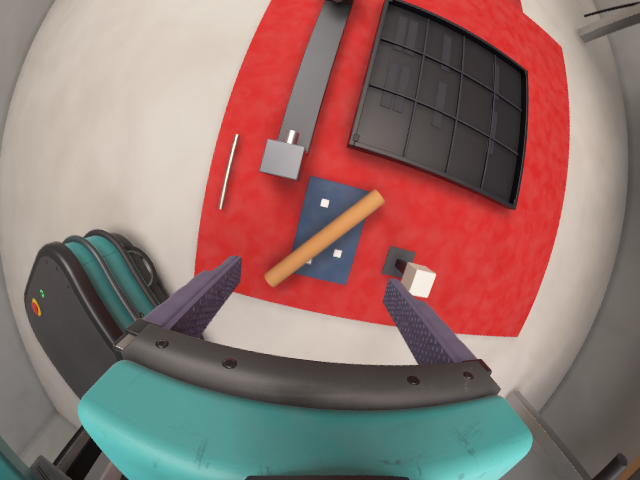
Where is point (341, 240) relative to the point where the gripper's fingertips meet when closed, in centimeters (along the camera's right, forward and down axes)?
(5.2, 32.2, -3.4)

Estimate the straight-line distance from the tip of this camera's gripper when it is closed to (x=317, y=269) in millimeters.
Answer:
336

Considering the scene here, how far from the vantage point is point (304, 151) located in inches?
15.40

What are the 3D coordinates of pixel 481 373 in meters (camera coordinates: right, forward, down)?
(0.061, 0.067, 0.051)

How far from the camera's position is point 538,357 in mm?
677

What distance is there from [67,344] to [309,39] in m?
0.919

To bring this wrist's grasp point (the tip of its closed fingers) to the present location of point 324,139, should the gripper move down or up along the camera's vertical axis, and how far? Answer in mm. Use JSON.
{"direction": "up", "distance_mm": 253}

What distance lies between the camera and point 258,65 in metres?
0.448

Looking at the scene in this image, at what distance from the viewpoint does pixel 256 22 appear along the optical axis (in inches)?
16.78

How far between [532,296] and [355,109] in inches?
32.57

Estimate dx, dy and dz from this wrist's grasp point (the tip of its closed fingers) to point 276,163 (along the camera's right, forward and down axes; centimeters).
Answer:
(-6.9, 18.5, -16.5)

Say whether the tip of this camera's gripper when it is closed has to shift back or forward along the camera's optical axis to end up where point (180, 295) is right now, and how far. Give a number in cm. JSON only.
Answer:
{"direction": "back", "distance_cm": 9.2}

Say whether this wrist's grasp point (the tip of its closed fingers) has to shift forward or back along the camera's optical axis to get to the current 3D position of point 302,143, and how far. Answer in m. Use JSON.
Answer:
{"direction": "forward", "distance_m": 0.263}

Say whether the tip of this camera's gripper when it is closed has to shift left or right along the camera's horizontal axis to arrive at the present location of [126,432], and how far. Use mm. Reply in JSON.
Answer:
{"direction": "left", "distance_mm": 37}

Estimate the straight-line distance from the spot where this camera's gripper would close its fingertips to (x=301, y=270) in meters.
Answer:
0.338

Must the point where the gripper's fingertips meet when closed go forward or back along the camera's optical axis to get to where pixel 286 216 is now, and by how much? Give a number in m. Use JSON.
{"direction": "forward", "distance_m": 0.317}

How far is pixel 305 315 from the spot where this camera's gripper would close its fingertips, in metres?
0.408

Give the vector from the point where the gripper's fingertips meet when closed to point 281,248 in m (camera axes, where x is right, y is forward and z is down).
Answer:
(-0.081, 0.331, -0.017)

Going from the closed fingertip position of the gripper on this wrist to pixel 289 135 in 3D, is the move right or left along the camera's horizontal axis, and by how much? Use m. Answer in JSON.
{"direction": "left", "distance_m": 0.051}

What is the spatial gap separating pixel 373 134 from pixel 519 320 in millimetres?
786
